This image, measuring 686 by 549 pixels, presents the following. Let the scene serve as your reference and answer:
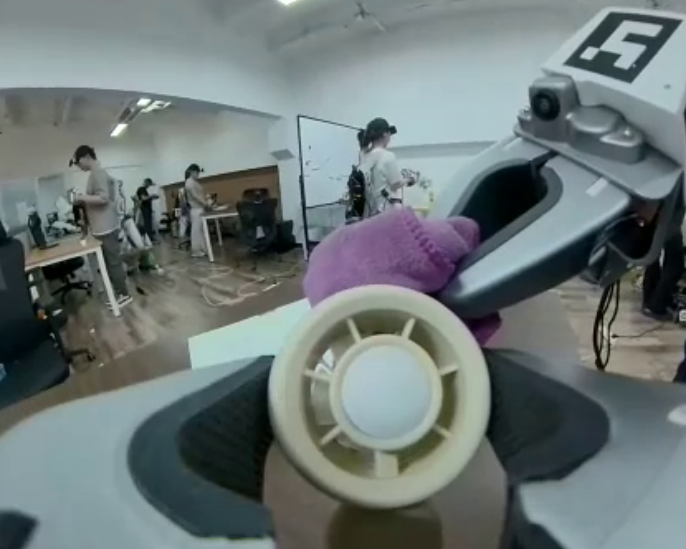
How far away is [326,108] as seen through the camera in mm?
3116

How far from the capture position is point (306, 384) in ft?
0.25

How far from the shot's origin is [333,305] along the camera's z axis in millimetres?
84

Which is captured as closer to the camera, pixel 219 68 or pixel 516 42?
pixel 516 42

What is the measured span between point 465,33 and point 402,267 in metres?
3.57

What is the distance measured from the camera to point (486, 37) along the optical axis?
5.837 ft

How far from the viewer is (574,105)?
7.7 cm

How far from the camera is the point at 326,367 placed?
8.1cm

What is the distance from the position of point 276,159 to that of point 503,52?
3507 millimetres

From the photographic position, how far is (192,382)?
6.3 centimetres

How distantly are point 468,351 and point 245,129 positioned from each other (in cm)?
475.5

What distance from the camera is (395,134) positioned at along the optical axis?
2.83 metres

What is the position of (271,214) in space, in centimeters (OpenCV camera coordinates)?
(-94.3, -77.3, 317.0)

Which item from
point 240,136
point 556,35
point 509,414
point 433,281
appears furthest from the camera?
point 240,136

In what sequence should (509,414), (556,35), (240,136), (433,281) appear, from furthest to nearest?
(240,136) > (556,35) > (433,281) > (509,414)

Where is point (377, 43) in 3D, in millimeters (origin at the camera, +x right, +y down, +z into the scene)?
(387, -3001, 2407)

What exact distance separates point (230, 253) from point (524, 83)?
15.694ft

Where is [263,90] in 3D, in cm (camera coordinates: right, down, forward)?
(-120.7, -257.1, 292.0)

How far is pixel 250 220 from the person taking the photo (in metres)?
3.07

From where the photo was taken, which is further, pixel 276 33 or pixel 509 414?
pixel 276 33

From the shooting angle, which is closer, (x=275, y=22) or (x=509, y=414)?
(x=509, y=414)

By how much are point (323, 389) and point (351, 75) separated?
3837 mm

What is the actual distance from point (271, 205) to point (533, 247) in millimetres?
3272
